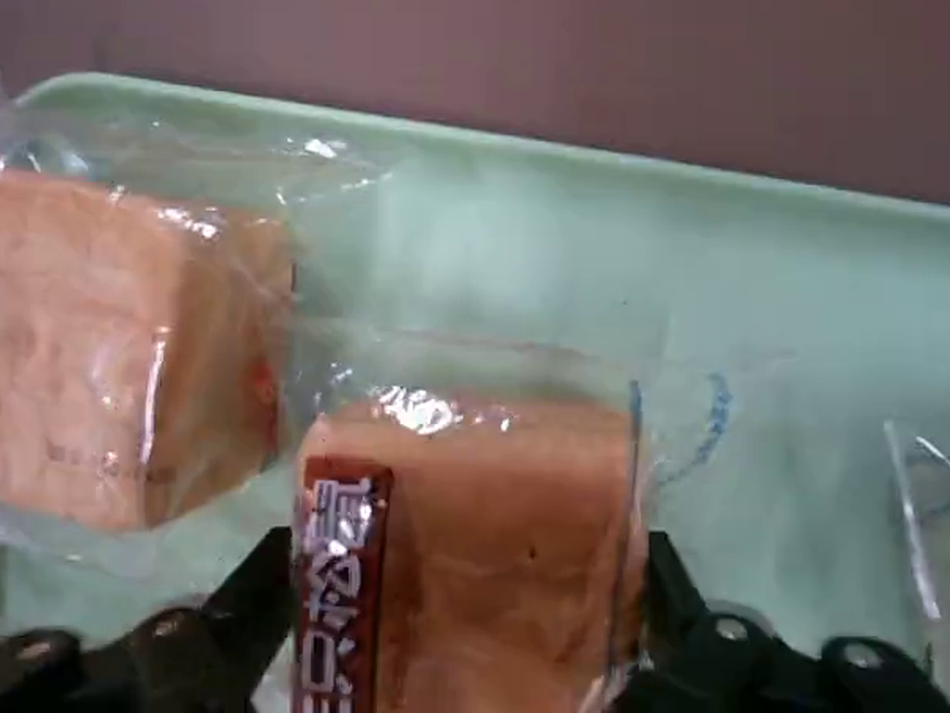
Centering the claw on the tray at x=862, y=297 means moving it 0.096 m to the right and 0.063 m up.
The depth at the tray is 0.148 m.
